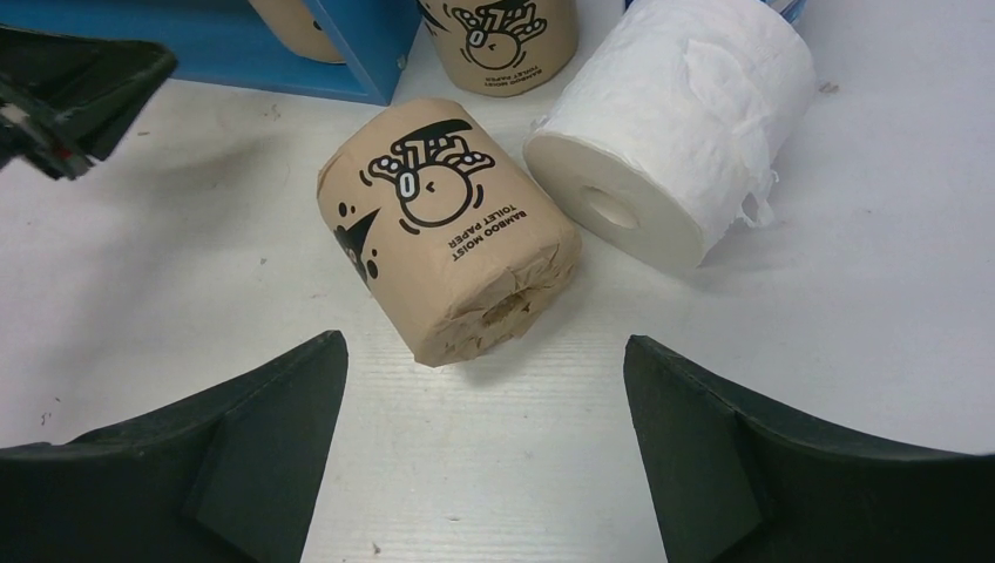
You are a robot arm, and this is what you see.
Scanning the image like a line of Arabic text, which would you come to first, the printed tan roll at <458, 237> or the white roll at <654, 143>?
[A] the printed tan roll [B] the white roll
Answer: [B]
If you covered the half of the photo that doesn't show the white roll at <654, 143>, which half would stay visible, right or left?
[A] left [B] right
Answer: [B]
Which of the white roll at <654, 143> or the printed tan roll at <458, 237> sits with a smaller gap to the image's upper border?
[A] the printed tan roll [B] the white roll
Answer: [B]
